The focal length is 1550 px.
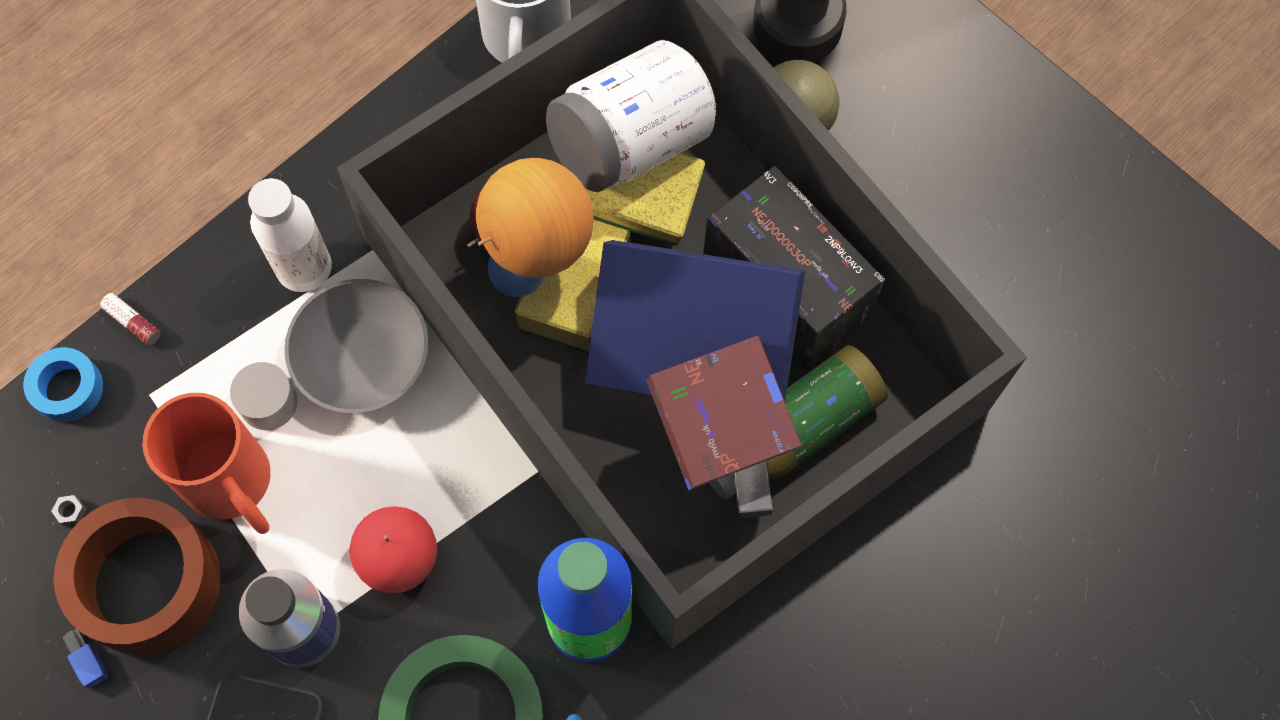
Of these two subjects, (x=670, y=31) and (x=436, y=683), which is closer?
(x=436, y=683)

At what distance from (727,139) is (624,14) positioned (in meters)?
0.139

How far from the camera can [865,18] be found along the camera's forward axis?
1.286 meters

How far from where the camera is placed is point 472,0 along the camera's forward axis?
228.7 centimetres

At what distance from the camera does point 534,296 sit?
115.5 cm

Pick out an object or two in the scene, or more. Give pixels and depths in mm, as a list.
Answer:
- block (753, 491): 1088 mm

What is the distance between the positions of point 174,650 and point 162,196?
120.4cm

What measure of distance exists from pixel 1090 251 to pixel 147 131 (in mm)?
1469

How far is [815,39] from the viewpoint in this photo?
1.240 m

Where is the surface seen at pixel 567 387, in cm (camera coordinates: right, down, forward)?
(-5.5, 2.1, 117.2)

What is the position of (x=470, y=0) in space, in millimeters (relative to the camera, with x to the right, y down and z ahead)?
(-250, -530, 2287)

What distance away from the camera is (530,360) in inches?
46.41

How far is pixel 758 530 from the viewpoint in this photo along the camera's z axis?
113.5cm

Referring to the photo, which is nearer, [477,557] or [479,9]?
[477,557]

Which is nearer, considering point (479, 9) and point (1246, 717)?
point (1246, 717)

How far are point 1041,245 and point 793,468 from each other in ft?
0.914

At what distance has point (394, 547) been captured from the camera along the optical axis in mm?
1075

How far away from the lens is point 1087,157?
124.4 centimetres
